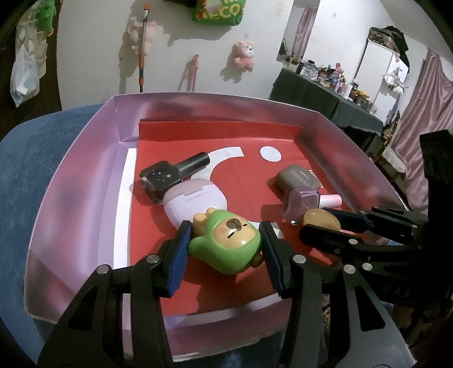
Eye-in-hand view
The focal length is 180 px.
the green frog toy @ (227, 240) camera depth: 9.2 centimeters
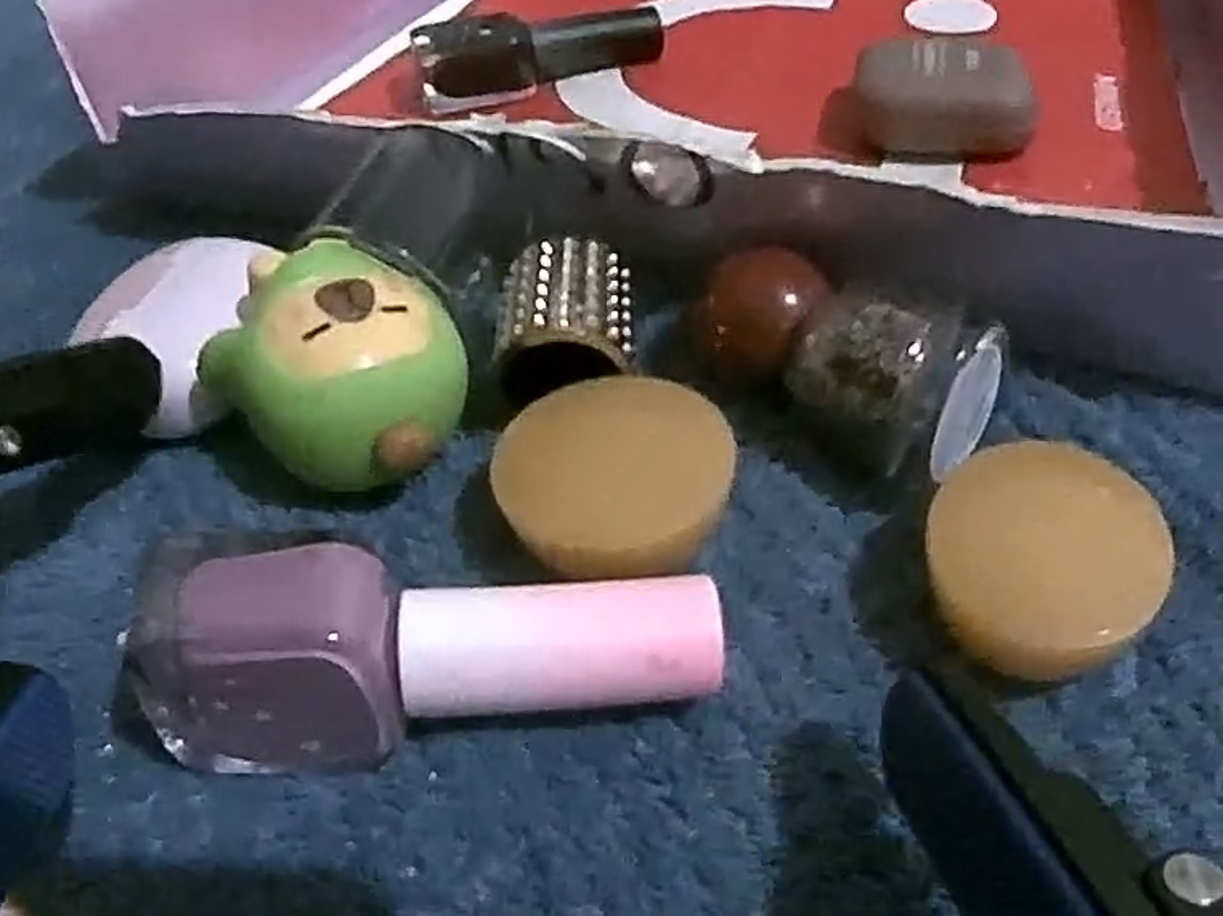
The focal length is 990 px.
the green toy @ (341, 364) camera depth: 15.6 centimeters
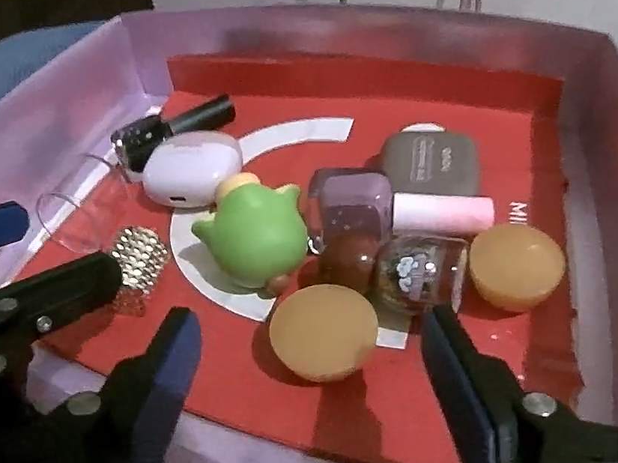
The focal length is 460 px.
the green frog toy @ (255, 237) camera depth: 17.3 centimeters
